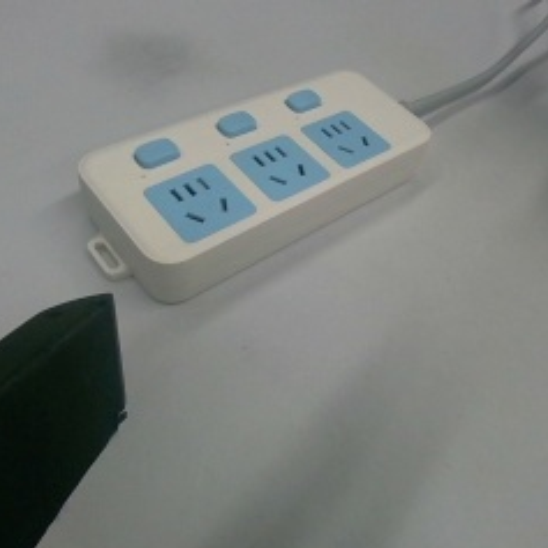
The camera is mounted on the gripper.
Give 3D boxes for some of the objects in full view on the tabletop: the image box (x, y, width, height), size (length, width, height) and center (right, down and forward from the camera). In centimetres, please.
- white blue power strip: [79, 72, 351, 231], [16.7, 7.4, 3.0], [-0.3, -4.7, 24.3] cm

